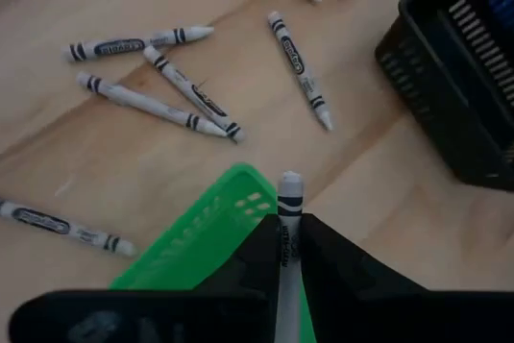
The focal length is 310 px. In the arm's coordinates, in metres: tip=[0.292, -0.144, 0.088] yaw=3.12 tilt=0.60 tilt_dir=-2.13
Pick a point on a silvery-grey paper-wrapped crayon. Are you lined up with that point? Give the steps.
Silvery-grey paper-wrapped crayon: pixel (288, 223)
Going straight down, the gripper lands at: (230, 227)
Error right in the image ≈ -0.005 m (measured parallel to the ground, though from here the point appears right of the landing spot)
Error up in the image ≈ 0.002 m
Image right, in the arm's axes = (cos(yaw), sin(yaw)) = (cos(3.12), sin(3.12)) = (-1.000, 0.022)
Image up, in the arm's axes = (-sin(yaw), cos(yaw)) = (-0.022, -1.000)
Move = error right * image right + error up * image up = -0.005 * (-1.000, 0.022) + 0.002 * (-0.022, -1.000) = (0.005, -0.002) m
Goal = tip + move = (0.292, -0.144) + (0.005, -0.002) = (0.297, -0.146) m
Distance to move = sqrt(0.005^2 + (-0.002)^2) = 0.005 m
Lined up (within 0.02 m)? 0.005 < 0.02, so yes
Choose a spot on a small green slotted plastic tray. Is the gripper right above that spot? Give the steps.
Small green slotted plastic tray: pixel (205, 239)
Going straight down, the gripper lands at: (230, 227)
Error right in the image ≈ -0.016 m
Error up in the image ≈ -0.007 m
Image right, in the arm's axes = (cos(yaw), sin(yaw)) = (cos(3.12), sin(3.12)) = (-1.000, 0.022)
Image up, in the arm's axes = (-sin(yaw), cos(yaw)) = (-0.022, -1.000)
Move = error right * image right + error up * image up = -0.016 * (-1.000, 0.022) + (-0.007) * (-0.022, -1.000) = (0.016, 0.007) m
Goal = tip + move = (0.292, -0.144) + (0.016, 0.007) = (0.308, -0.137) m
Distance to move = sqrt(0.016^2 + 0.007^2) = 0.017 m
Lined up (within 0.02 m)? 0.017 < 0.02, so yes
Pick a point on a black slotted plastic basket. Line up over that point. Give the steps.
Black slotted plastic basket: pixel (477, 86)
Going straight down, the gripper lands at: (230, 227)
Error right in the image ≈ 0.213 m
Error up in the image ≈ 0.120 m
Image right, in the arm's axes = (cos(yaw), sin(yaw)) = (cos(3.12), sin(3.12)) = (-1.000, 0.022)
Image up, in the arm's axes = (-sin(yaw), cos(yaw)) = (-0.022, -1.000)
Move = error right * image right + error up * image up = 0.213 * (-1.000, 0.022) + 0.120 * (-0.022, -1.000) = (-0.216, -0.115) m
Goal = tip + move = (0.292, -0.144) + (-0.216, -0.115) = (0.076, -0.259) m
Distance to move = sqrt((-0.216)^2 + (-0.115)^2) = 0.245 m
Already lined up (within 0.02 m)? 0.245 >= 0.02, so no
